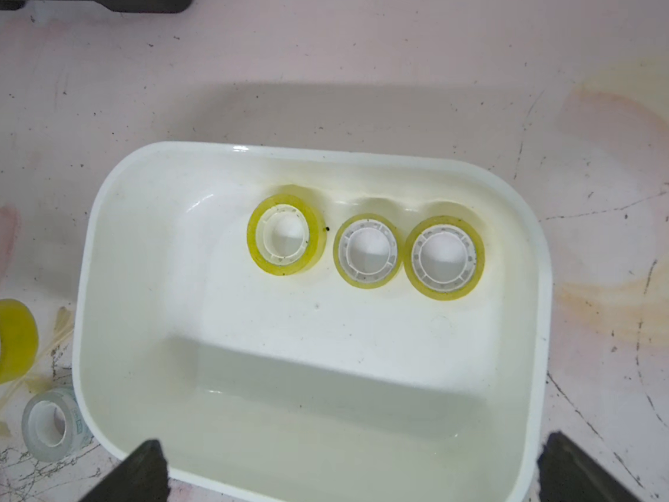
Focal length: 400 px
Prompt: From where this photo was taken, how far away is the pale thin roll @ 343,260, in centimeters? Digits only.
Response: 24.7

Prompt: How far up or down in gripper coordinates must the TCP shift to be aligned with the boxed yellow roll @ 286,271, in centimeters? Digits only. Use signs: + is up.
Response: -4.2

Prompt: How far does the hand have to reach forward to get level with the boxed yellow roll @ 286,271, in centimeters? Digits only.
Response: 14.8

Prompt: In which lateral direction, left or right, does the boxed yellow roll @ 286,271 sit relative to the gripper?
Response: left

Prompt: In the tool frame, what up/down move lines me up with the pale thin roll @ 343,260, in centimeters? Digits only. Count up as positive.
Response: -3.6

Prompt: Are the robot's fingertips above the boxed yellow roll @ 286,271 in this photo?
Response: no

